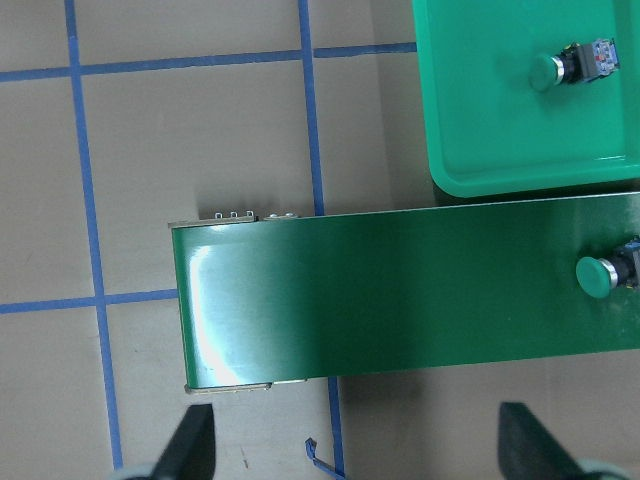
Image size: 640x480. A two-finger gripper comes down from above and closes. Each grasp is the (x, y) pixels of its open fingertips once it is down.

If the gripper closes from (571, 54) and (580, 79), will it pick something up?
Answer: No

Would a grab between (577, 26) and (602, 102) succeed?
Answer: Yes

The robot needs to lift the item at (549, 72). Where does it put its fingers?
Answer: [[564, 39], [574, 95]]

